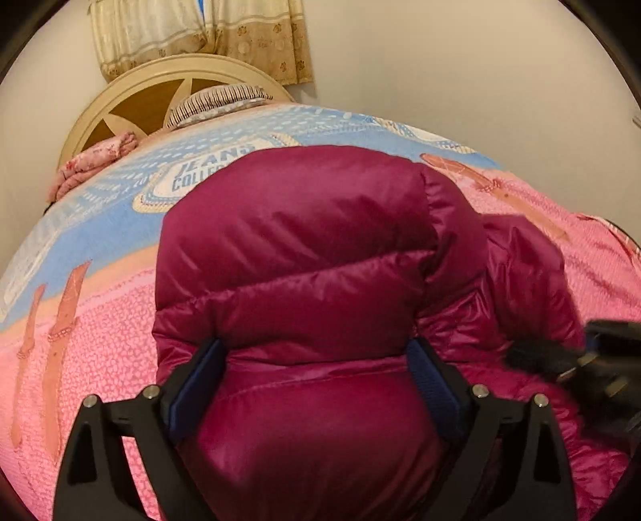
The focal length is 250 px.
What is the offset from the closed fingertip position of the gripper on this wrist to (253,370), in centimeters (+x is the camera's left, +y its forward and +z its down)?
(2.7, -2.6, 0.9)

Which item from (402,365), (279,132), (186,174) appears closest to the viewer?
(402,365)

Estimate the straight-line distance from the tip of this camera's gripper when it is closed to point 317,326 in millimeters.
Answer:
34

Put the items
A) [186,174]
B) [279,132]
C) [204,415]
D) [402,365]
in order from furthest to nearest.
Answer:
[279,132], [186,174], [402,365], [204,415]

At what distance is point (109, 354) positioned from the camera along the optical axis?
0.489 feet

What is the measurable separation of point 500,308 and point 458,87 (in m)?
1.442

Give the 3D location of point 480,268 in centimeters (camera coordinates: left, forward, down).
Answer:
(-7.9, 9.8, -0.3)

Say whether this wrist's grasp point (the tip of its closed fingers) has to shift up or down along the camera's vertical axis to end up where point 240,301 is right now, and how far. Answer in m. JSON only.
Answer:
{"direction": "up", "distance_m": 0.023}

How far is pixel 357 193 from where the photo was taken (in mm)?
91

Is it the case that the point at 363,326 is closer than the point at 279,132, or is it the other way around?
the point at 363,326

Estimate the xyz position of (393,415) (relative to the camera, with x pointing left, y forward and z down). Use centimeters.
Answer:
(-3.1, 8.1, 5.4)

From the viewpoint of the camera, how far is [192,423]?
7.1 cm

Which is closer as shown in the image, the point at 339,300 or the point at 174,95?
the point at 339,300

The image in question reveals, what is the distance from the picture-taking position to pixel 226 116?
0.990m

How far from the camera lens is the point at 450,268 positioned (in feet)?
0.310

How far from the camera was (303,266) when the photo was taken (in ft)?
0.321

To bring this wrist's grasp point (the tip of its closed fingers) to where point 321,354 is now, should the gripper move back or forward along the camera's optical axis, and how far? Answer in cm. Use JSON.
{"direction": "back", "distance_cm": 2.8}

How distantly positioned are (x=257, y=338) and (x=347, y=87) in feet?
6.688

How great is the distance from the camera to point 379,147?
0.425 metres

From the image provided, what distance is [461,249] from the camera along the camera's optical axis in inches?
3.70

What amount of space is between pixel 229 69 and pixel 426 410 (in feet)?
5.870

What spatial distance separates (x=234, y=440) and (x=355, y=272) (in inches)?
3.25

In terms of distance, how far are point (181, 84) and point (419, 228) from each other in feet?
5.685

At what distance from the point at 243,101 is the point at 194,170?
0.979m

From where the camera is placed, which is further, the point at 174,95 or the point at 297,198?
the point at 174,95

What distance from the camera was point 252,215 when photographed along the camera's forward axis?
0.318 feet

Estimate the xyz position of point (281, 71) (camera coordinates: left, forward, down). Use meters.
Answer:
(0.218, 1.232, -1.364)
